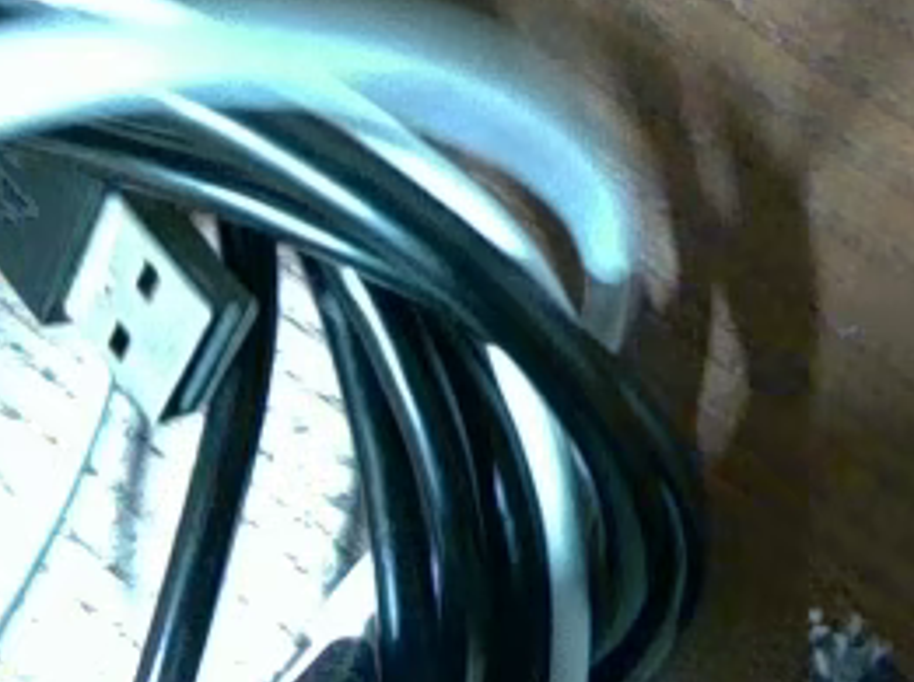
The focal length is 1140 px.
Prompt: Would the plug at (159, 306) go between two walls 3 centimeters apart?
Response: Yes

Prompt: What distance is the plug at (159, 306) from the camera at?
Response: 91 millimeters

